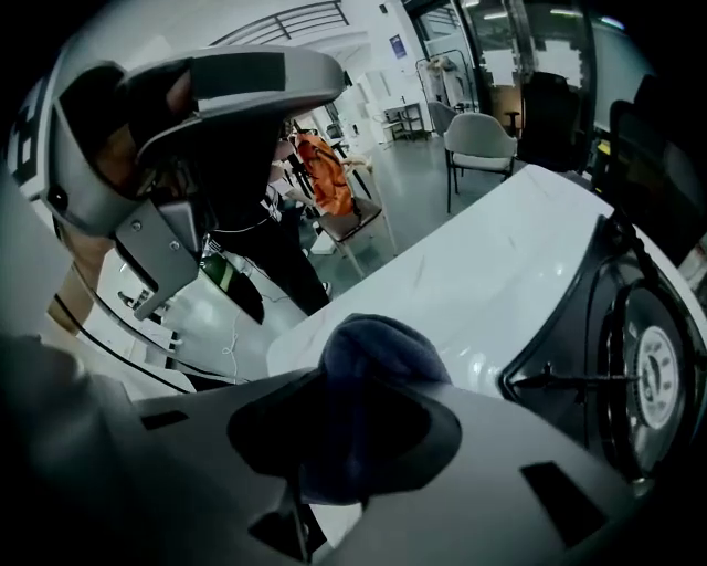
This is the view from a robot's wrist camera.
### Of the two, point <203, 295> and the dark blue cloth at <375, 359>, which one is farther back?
Point <203, 295>

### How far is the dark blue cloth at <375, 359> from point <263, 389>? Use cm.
Approximately 6.6 centimetres

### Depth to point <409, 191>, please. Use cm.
Approximately 162.7 centimetres

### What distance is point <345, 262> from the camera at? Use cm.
Approximately 139.1 centimetres

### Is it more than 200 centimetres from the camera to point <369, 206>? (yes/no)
No

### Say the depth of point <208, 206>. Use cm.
Approximately 8.5 centimetres

